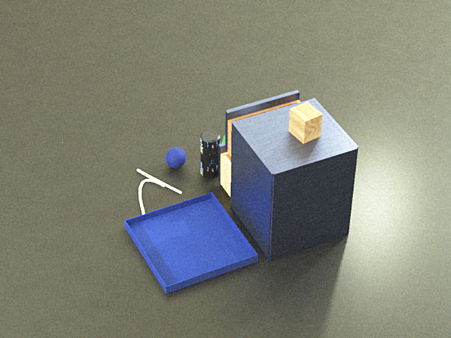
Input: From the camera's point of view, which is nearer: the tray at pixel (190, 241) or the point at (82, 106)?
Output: The tray at pixel (190, 241).
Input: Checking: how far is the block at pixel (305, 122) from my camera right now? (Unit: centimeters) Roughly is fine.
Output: 263 centimeters.
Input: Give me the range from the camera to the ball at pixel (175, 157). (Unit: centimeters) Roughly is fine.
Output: 300 centimeters.
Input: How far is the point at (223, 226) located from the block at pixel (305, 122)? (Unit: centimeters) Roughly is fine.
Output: 40 centimeters.
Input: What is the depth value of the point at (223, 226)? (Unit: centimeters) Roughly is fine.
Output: 286 centimeters.
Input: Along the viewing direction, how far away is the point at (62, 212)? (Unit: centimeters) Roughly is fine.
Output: 290 centimeters.
